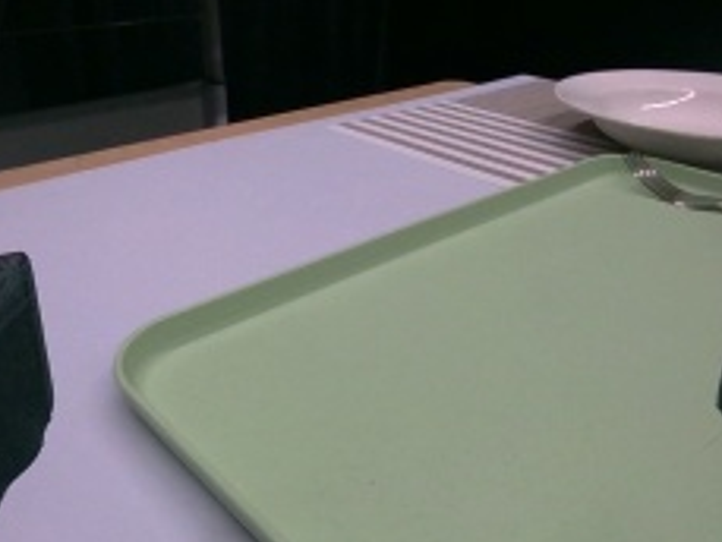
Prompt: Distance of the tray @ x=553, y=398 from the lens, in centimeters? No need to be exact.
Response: 25cm

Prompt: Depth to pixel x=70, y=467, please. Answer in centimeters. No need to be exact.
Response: 22cm

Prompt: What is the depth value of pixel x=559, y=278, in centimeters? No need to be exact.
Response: 34cm

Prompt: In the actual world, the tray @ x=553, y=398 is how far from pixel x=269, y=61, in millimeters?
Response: 1780mm

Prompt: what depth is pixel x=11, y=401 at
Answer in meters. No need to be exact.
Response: 0.08m

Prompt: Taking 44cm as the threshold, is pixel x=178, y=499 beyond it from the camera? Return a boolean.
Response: false

